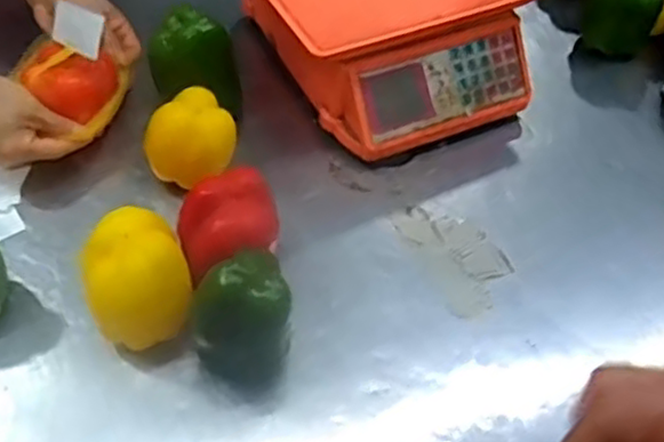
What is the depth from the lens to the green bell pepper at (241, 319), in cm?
55.9
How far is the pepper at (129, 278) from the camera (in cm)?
57.8
